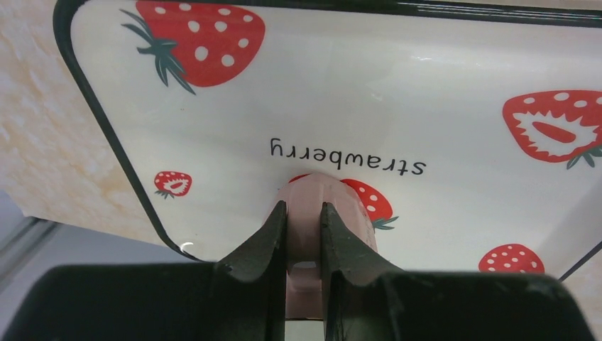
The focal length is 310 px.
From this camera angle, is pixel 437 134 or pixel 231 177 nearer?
pixel 437 134

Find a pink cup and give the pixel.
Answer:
[334,195]

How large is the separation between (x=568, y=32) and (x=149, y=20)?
0.211 meters

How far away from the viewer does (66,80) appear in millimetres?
221

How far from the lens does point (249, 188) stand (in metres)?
0.256

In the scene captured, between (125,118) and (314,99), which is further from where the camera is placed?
(125,118)

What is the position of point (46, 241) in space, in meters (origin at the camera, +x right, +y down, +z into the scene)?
(-0.348, 0.095, 0.407)

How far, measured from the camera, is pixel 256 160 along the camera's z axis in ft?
0.760

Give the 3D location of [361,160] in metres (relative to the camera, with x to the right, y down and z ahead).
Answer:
(0.038, -0.007, 0.212)

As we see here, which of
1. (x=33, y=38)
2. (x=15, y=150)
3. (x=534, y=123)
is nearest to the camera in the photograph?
(x=534, y=123)

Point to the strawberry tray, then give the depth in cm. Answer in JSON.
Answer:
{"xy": [440, 106], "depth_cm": 17.4}

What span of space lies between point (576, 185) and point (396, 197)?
10.9 centimetres

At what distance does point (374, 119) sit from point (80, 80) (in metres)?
0.194

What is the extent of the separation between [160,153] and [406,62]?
0.197 meters

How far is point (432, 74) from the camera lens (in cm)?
16.3

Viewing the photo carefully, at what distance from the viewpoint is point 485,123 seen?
17.4 centimetres

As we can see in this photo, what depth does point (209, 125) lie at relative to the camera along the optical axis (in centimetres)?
21.8

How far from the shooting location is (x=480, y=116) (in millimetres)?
172

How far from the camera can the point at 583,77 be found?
14.8cm
